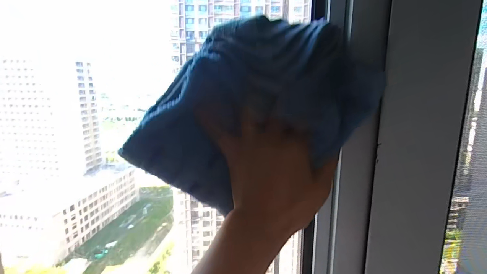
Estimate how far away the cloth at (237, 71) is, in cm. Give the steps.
Edge pixels: (331, 23), (191, 195)
Actual span ≈ 19.6 cm
Span in the image = √((331 - 191)² + (195 - 23)²) = 222 px
Focal length ≈ 280 px
Depth = focal length × actual span / span in the image = 280 × 19.6 / 222 = 24.7 cm
